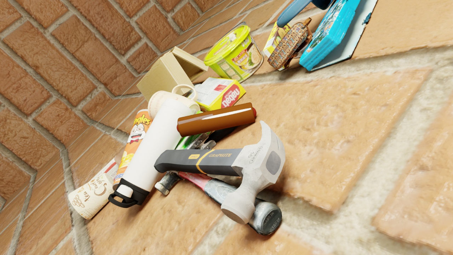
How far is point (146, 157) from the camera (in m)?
0.615
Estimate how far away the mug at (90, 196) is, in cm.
83.2
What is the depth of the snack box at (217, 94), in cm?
82.0
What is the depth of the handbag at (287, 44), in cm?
66.7
